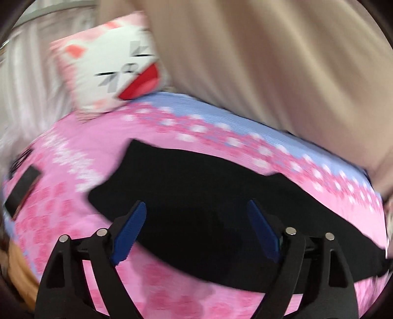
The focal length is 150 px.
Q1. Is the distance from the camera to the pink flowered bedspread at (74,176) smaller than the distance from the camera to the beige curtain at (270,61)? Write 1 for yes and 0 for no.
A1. 1

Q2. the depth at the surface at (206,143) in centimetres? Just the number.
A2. 36.0

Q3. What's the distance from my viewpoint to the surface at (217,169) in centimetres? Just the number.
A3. 27.3

